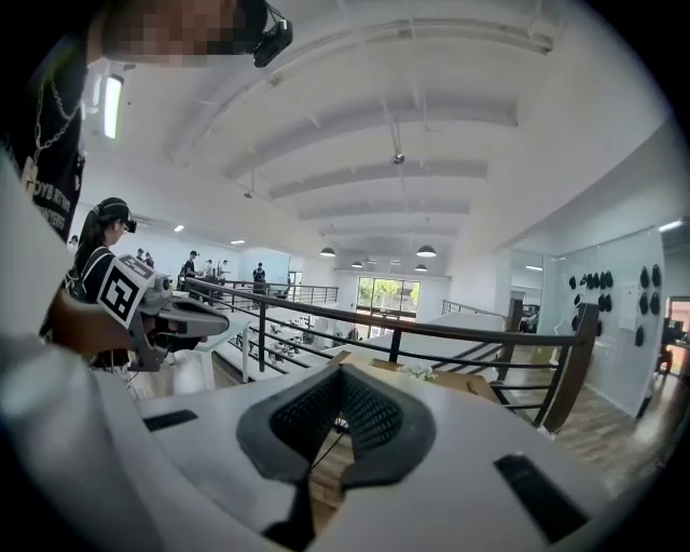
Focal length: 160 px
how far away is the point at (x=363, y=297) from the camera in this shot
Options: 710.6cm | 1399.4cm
710.6cm
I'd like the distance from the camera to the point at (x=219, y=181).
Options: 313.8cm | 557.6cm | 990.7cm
313.8cm
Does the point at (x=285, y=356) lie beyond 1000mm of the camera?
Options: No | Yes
Yes
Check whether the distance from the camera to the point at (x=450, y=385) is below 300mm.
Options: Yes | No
No
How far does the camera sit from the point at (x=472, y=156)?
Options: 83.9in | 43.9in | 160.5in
83.9in
